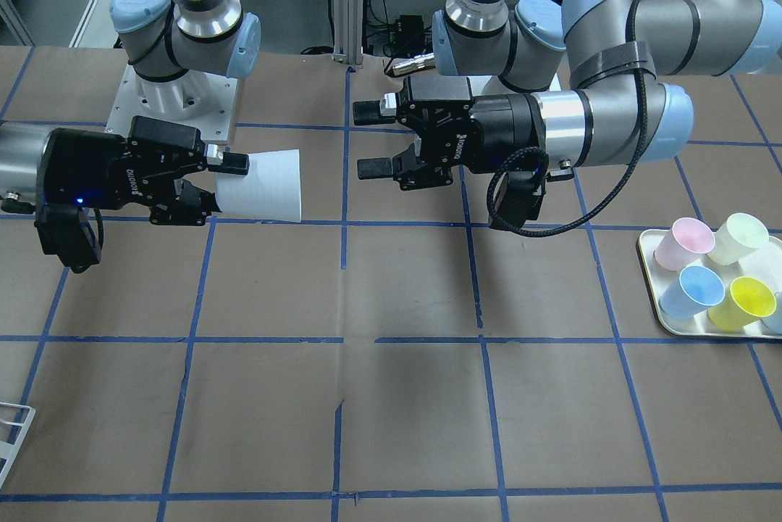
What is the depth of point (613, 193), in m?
1.026
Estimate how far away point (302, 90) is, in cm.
114.8
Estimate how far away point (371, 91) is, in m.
1.149
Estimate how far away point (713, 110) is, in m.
1.166
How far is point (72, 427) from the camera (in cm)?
76.6
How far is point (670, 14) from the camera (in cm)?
49.7
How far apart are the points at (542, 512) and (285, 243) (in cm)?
61.3
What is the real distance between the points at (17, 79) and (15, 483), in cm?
87.3
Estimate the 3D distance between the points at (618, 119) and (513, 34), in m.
0.542
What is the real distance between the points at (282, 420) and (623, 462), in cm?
52.8
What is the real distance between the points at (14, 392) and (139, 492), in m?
0.268
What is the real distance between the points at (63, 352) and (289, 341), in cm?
36.6
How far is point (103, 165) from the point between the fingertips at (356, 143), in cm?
23.9
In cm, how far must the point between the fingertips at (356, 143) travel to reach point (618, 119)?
24.8
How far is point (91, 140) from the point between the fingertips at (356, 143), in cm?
25.1
